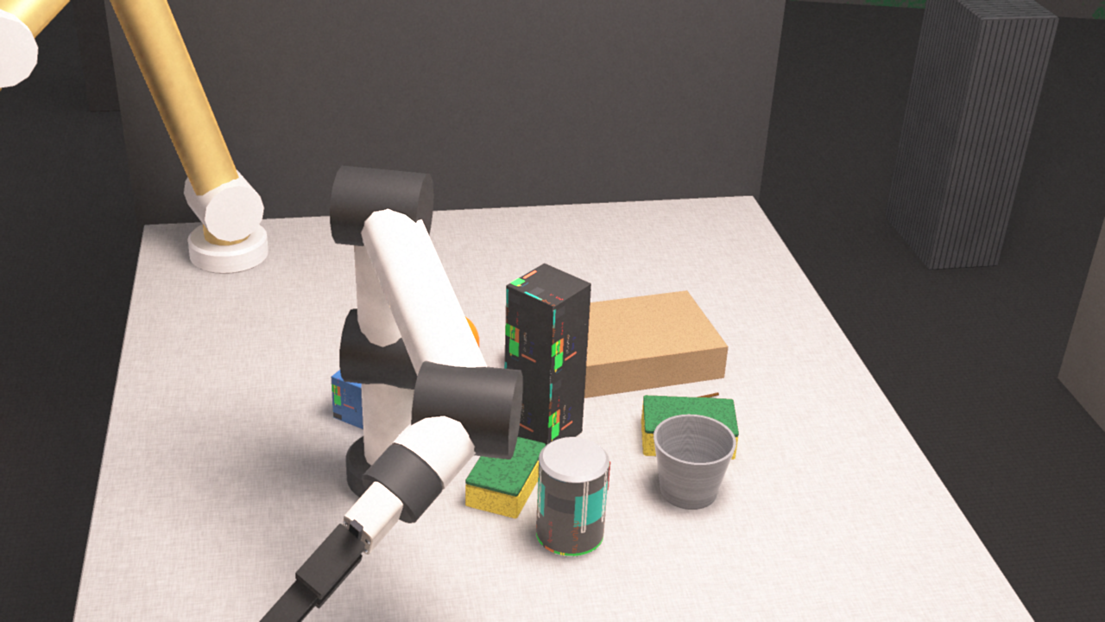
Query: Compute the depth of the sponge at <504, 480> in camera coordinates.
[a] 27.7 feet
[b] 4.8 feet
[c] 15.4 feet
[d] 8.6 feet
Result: [b] 4.8 feet
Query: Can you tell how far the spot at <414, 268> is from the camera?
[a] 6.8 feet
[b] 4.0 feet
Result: [b] 4.0 feet
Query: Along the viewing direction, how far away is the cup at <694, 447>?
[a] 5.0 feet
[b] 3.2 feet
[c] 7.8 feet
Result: [a] 5.0 feet
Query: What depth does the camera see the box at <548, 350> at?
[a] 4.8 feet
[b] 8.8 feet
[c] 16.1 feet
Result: [a] 4.8 feet
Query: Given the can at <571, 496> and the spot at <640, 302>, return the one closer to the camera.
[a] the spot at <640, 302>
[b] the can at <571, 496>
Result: [b] the can at <571, 496>
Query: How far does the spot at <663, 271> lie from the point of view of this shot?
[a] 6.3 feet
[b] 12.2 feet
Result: [a] 6.3 feet
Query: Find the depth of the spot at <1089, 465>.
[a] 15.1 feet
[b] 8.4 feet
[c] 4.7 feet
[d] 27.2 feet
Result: [b] 8.4 feet
